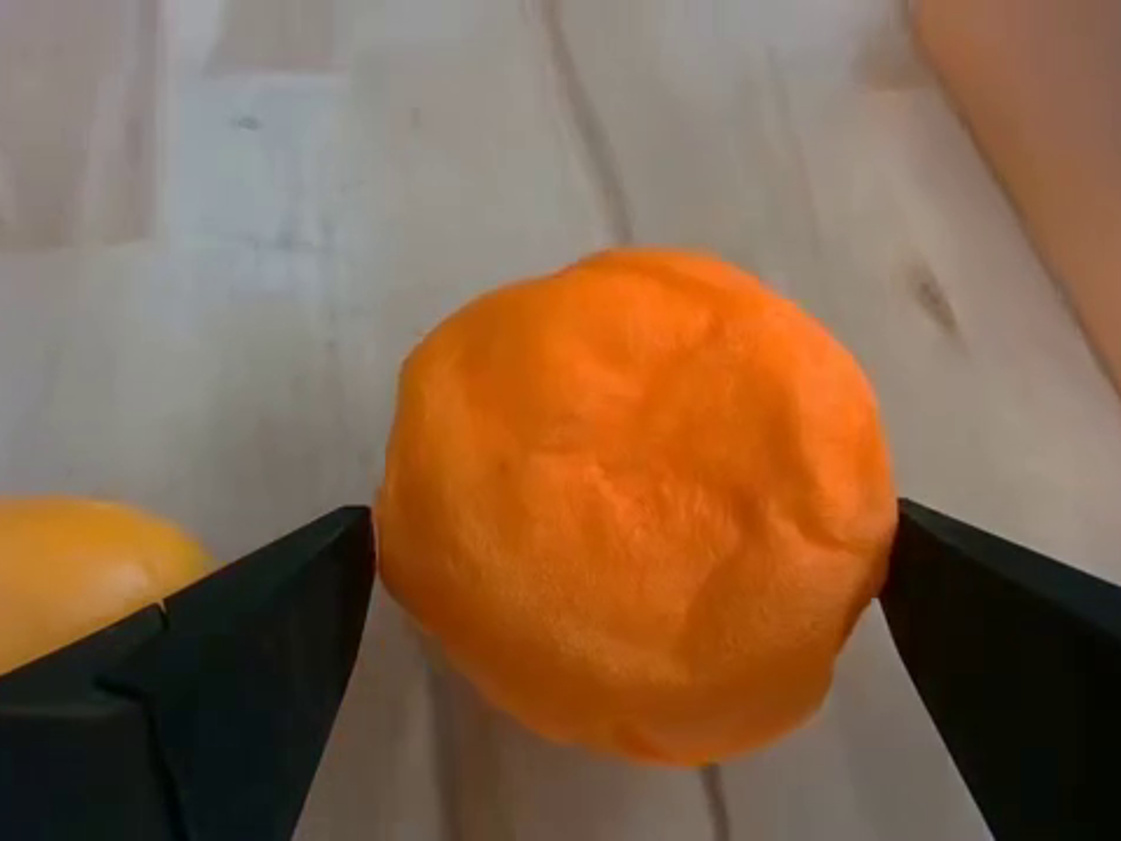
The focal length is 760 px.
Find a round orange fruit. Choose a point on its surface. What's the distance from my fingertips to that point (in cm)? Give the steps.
Where the fingertips would meet: at (641, 544), depth ≈ 10.9 cm
Round orange fruit: at (638, 501), depth ≈ 8.8 cm
Ahead = object depth − fingertip depth = 8.8 − 10.9 = -2.1 cm
Right of the fingertips ≈ -0.2 cm
Down from the fingertips ≈ -0.9 cm
Total distance = √(ahead² + right² + down²) = √((-2.1)² + (-0.2)² + (-0.9)²) = 2.3 cm
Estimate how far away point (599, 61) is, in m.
0.201
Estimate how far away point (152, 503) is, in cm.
13.7
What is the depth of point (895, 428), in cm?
16.3
